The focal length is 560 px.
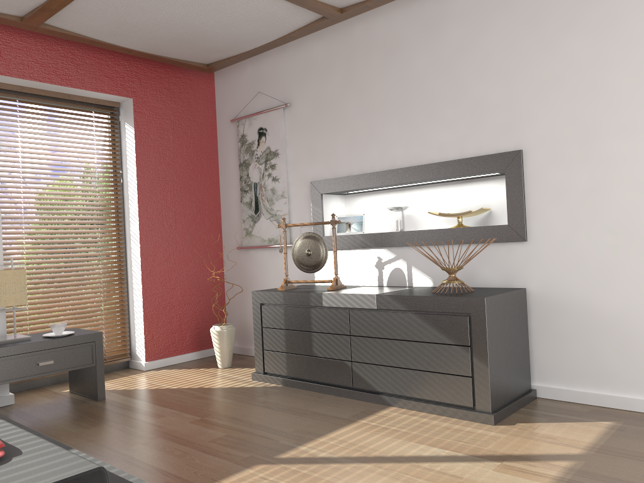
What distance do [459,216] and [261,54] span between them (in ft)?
7.17

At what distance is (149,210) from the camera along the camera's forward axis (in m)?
4.38

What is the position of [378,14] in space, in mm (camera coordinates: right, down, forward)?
(376, -1514, 3725)

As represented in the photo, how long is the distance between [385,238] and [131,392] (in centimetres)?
195

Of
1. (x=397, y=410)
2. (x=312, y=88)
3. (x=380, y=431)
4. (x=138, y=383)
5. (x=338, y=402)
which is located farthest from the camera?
(x=312, y=88)

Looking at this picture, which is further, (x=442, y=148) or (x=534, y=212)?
(x=442, y=148)

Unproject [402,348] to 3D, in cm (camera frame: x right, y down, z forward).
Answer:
(43, 57, 300)

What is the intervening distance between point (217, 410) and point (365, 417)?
85 cm

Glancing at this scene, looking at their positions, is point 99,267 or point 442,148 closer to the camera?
point 442,148

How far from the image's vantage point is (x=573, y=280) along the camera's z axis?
2943 mm

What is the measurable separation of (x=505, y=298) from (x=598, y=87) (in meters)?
1.17

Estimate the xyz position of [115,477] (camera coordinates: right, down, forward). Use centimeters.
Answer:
(-66, 76, 179)

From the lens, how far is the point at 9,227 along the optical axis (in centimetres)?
378

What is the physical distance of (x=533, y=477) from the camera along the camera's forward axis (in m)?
2.07

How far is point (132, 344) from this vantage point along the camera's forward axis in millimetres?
4419

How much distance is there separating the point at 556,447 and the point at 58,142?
377cm

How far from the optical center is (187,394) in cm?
352

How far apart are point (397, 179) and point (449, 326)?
1.19m

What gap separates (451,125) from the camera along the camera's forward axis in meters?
3.39

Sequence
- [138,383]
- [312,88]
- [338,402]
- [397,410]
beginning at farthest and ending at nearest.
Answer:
[312,88] > [138,383] > [338,402] > [397,410]

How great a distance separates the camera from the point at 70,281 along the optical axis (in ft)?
13.3

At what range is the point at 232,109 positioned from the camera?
4.76 m

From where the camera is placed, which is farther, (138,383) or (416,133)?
(138,383)
